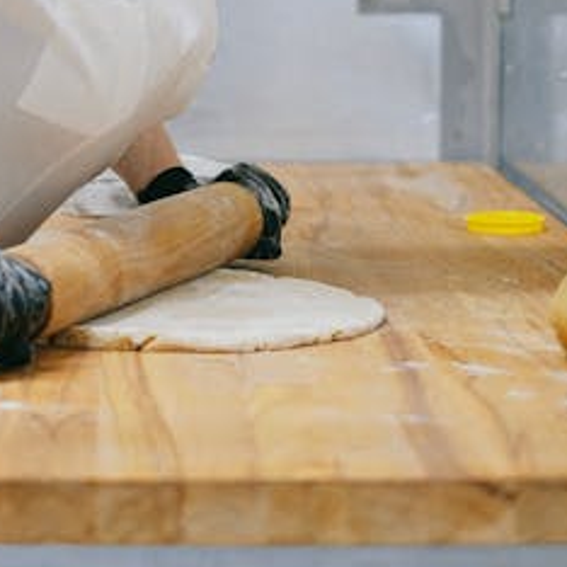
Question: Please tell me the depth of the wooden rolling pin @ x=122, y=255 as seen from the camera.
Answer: 249.4cm.

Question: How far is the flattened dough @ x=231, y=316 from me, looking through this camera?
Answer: 249.2cm.

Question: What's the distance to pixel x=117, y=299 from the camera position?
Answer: 248.1cm.

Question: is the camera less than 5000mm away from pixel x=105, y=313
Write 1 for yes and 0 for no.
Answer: 1

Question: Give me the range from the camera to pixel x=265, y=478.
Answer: 202.8cm.

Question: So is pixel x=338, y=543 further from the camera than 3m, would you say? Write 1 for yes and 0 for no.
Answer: 0

